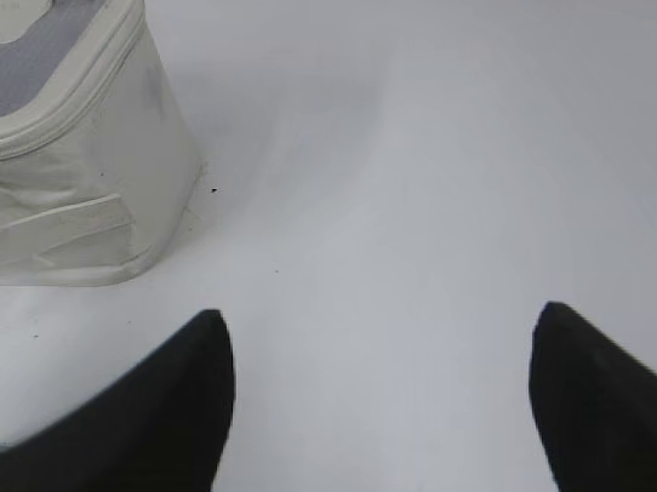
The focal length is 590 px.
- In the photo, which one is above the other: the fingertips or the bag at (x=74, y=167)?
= the bag at (x=74, y=167)
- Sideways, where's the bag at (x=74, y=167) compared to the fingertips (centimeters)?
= 16.2 to the left
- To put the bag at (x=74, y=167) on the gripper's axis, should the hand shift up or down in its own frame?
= down
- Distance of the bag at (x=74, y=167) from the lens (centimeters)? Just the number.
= 32.1
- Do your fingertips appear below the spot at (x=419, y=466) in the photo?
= no
